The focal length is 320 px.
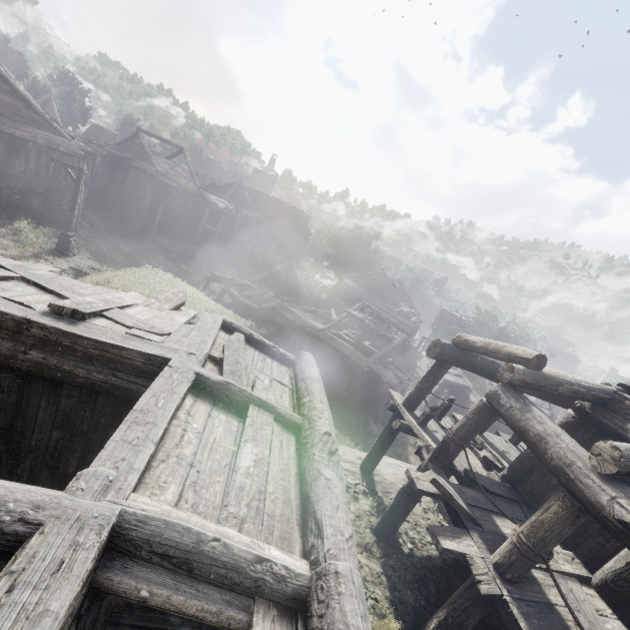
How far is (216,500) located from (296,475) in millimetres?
1251

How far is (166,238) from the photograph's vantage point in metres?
33.5

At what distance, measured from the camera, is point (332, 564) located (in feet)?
9.18

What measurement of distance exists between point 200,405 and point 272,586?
7.12ft

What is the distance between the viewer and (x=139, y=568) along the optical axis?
2.32m

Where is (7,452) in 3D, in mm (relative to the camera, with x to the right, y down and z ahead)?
(-4508, 2013, 4682)

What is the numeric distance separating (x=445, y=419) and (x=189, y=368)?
8705mm

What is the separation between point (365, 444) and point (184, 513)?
18.8 metres

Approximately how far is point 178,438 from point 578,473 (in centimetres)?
525

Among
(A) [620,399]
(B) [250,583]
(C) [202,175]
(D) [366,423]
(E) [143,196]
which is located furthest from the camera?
(C) [202,175]

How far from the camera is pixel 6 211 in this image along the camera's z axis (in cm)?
1925

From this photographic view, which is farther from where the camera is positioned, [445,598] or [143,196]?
[143,196]

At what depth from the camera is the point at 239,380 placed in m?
5.04

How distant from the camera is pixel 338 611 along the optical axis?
2.47 meters

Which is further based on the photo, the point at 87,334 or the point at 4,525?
the point at 87,334

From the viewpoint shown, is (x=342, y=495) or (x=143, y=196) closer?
(x=342, y=495)

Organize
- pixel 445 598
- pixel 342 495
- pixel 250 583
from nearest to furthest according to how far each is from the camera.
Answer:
1. pixel 250 583
2. pixel 342 495
3. pixel 445 598

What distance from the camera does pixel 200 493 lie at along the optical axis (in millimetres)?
3089

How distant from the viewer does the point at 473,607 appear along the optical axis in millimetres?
5032

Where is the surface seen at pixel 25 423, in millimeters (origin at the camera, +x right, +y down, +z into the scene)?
(-4152, 1553, 4583)

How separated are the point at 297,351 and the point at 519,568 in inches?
856

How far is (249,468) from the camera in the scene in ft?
11.9

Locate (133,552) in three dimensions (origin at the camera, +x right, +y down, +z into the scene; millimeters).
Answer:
(-1333, 1747, 2347)
